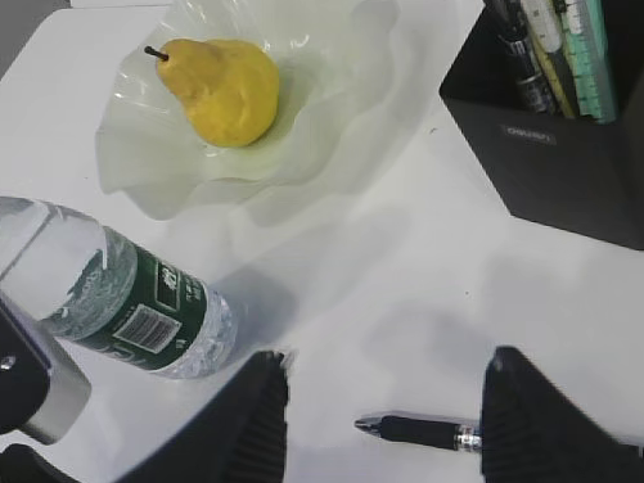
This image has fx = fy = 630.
How far should the fingers shift up or down, in the wrist frame, to be in line with the ruler, in cm? Answer in a sentence.
Moving 4.3 cm up aligns it.
From the tips of the fingers, how far forward along the approach axis is the black pen holder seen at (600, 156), in cm? Tell me briefly.
11.7 cm forward.
How far from the tips of my gripper is the yellow pear, in cm? Tell me briefly.
About 33.0 cm from the yellow pear.
How far left/right must the TCP travel to sit in line with the ruler, in cm? Tell me briefly.
Estimate: 8.6 cm to the right.
